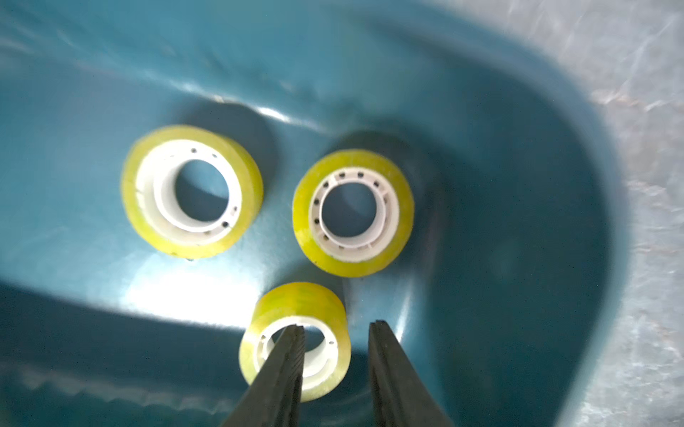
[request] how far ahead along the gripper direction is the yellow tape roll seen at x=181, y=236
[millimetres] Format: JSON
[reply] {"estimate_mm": 15}
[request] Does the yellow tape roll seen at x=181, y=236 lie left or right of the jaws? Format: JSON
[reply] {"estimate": "left"}
